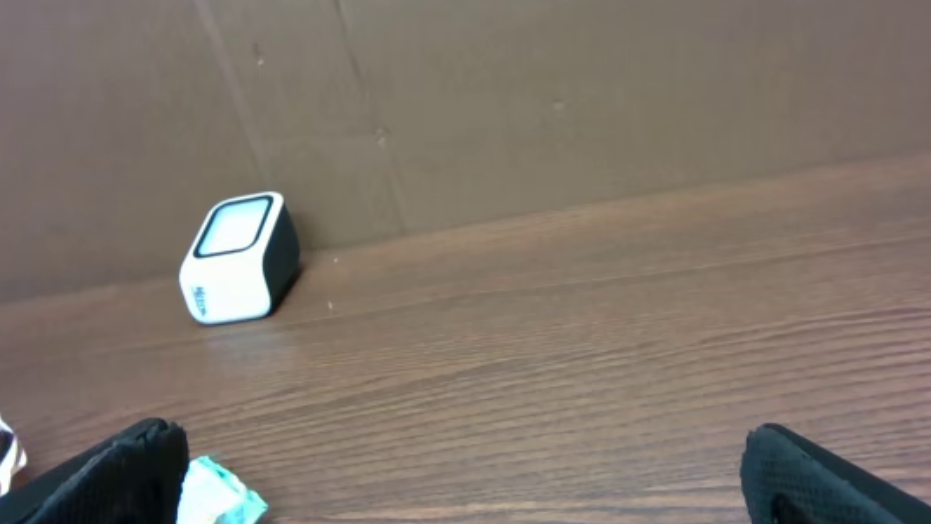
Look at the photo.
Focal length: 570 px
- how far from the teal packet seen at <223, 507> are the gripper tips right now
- My estimate: 10.7 inches.
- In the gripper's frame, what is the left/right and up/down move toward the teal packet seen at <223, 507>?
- The gripper should go 5.4 inches to the left and 7.3 inches down.
